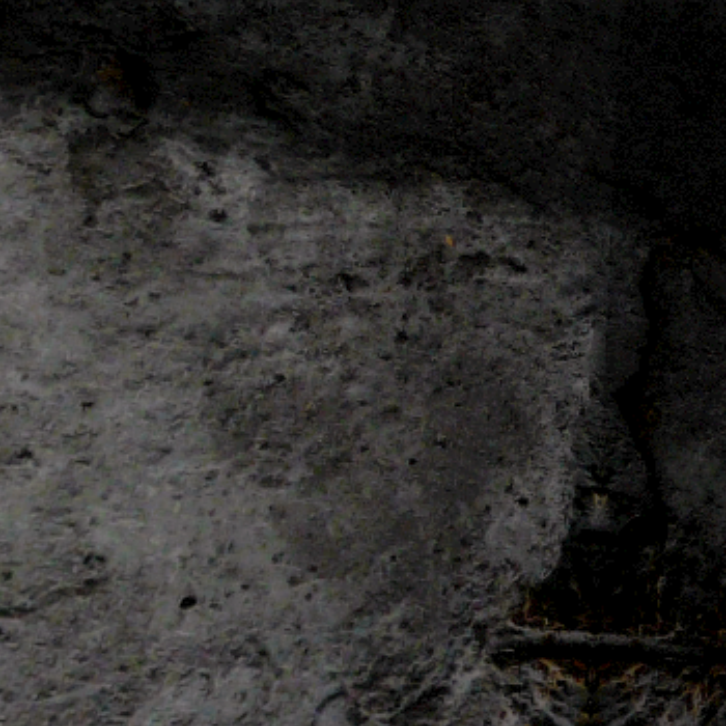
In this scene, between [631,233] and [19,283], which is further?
[631,233]

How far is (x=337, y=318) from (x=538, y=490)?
73 cm

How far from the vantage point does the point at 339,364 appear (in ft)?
5.78

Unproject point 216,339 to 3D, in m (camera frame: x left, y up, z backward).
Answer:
(0.34, 0.07, -1.70)

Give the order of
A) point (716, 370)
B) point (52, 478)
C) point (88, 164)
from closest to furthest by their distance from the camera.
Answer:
1. point (52, 478)
2. point (88, 164)
3. point (716, 370)

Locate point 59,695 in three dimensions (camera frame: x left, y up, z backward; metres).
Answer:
(0.59, -0.65, -1.52)

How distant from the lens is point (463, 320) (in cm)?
187

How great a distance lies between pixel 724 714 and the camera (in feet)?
6.14

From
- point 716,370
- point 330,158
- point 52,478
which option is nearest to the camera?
point 52,478

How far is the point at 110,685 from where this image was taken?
1543 millimetres

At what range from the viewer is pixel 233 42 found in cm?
183

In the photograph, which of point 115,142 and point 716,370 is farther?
point 716,370

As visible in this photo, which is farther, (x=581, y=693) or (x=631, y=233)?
(x=631, y=233)

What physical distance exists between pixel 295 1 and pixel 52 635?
1704 millimetres

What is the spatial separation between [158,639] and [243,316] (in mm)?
731

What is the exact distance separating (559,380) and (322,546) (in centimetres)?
80

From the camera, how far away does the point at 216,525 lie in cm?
164

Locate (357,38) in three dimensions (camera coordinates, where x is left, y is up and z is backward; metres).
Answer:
(0.01, 0.99, -1.93)

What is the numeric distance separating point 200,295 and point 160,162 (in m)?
0.36

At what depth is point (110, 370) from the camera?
64.3 inches

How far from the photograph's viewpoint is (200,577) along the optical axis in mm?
1611

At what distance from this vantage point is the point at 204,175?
1754mm

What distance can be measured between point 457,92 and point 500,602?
1487 mm
